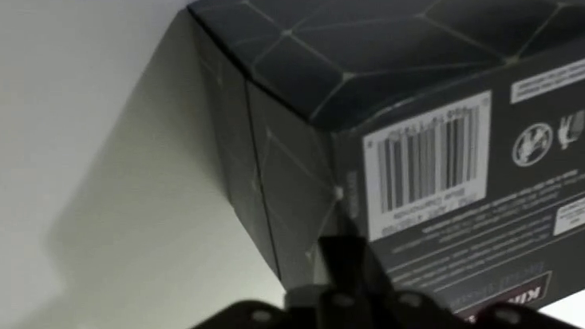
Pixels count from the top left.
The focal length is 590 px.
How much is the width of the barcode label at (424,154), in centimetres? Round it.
Around 4 cm, I'd say.
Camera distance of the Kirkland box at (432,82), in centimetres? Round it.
Its depth is about 16 cm.
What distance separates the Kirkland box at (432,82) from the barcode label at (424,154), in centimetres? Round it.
Straight line: 2 cm.
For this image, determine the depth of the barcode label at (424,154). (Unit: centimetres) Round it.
Roughly 17 cm.
